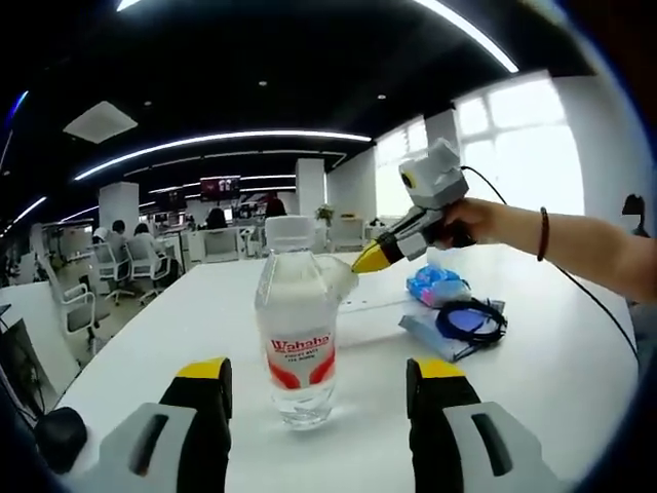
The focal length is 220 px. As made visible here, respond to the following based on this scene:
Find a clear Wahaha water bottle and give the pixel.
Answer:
(296,331)

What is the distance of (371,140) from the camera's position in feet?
15.089

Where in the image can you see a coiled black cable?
(470,320)

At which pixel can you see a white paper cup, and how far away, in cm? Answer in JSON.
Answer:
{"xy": [337, 279], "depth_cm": 27.8}

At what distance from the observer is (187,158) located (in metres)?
4.102

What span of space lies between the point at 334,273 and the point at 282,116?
4315 mm

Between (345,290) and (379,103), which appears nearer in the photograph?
(345,290)

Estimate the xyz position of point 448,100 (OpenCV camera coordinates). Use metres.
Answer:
(1.906, -2.468, 2.240)

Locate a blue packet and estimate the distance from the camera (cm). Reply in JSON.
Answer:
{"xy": [436, 286], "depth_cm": 35.5}

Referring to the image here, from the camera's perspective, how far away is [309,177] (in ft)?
18.637

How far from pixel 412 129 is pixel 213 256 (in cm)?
402.0

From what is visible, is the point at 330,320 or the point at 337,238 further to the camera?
the point at 337,238

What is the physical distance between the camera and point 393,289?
0.518 metres

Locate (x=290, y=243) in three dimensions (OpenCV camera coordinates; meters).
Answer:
(-0.020, -0.009, 0.126)

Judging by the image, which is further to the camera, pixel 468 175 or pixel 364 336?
pixel 468 175

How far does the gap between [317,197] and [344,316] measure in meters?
5.701

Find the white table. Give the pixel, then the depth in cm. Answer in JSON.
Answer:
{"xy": [154, 329], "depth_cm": 29.8}

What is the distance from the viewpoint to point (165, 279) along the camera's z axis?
9.079ft

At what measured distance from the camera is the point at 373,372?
230 mm

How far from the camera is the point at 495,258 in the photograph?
81.9cm

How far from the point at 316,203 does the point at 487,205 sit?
227.03 inches

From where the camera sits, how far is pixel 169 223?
3.511 meters
